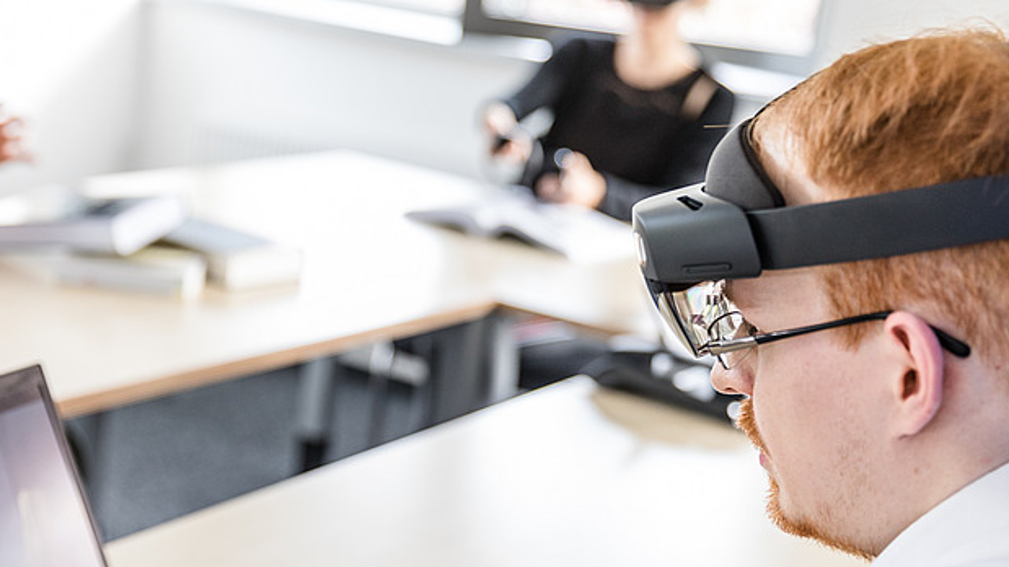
(1) The open book or the stack of books, farther from camera?
A: the open book B: the stack of books
Solution: A
